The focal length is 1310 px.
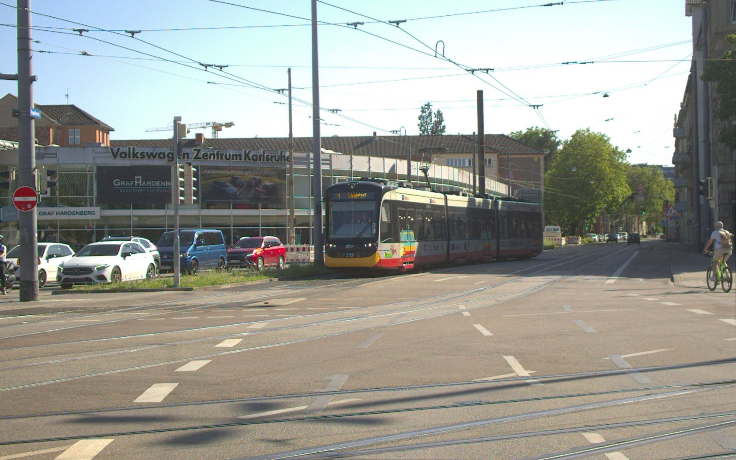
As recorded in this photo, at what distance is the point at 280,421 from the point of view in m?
10.4

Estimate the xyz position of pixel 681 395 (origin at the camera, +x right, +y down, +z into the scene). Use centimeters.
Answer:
(283, 152, 1177)

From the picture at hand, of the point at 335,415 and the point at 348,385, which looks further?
the point at 348,385

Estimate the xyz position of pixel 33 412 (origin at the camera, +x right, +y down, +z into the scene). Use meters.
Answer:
(-2.82, 1.58, 11.16)

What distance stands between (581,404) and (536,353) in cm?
457

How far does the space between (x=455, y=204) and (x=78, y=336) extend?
39909 mm

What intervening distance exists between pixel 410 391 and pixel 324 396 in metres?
0.92

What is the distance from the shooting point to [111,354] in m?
16.4

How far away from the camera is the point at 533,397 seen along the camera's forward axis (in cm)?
1187

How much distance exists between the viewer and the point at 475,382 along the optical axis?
42.6ft

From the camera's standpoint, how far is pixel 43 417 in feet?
35.5

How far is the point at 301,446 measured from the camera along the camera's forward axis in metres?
9.28

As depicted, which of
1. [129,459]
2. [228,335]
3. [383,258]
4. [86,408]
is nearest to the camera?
[129,459]

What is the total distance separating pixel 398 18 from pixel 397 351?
35.3 feet

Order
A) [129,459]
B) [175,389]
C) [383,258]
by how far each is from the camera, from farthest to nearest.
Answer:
[383,258]
[175,389]
[129,459]

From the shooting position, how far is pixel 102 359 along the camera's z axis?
618 inches

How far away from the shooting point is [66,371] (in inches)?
568

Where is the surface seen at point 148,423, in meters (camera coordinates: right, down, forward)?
(-1.71, 1.55, 10.35)

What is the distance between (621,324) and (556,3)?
7367 mm

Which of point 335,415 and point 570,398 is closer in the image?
point 335,415

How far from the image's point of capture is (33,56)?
31220 mm

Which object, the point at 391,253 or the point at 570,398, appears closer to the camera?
the point at 570,398

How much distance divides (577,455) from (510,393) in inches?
130
